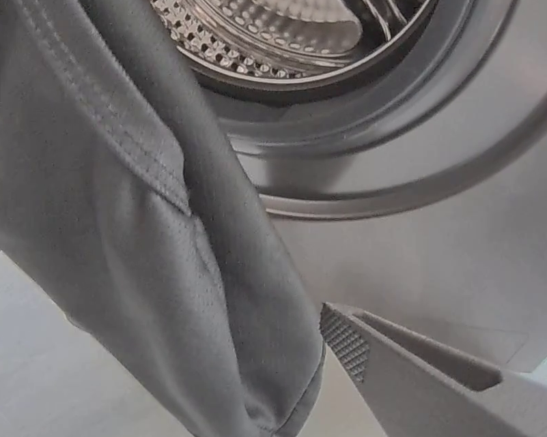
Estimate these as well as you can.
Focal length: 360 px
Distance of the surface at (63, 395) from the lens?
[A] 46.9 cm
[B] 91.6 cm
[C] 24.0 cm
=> A
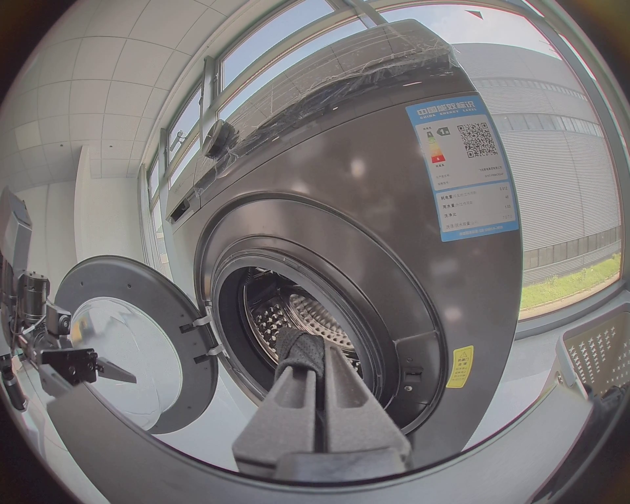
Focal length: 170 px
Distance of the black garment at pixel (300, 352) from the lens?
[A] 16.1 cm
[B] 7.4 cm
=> B
